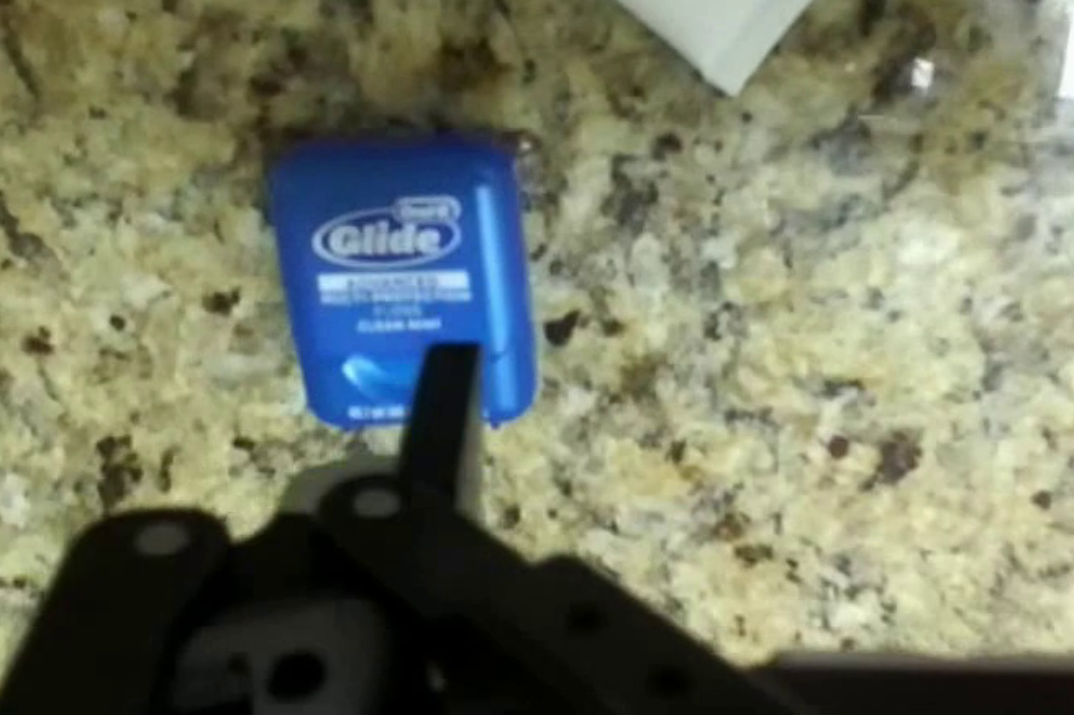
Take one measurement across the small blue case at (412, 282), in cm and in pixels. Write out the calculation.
Real size ≈ 4.1 cm
Edge pixels: (286, 295), (527, 272)
Apparent size = √((527 - 286)² + (295 - 272)²) = 242 px
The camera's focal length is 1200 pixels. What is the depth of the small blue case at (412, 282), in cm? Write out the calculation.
Distance = focal length × real size / apparent size = 1200 × 4.1 / 242 = 20.3 cm
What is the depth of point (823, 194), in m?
0.205
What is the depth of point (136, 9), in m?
0.198
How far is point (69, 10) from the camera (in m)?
0.199
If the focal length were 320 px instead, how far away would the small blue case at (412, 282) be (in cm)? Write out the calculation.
Distance = focal length × real size / apparent size = 320 × 4.1 / 242 = 5.4 cm
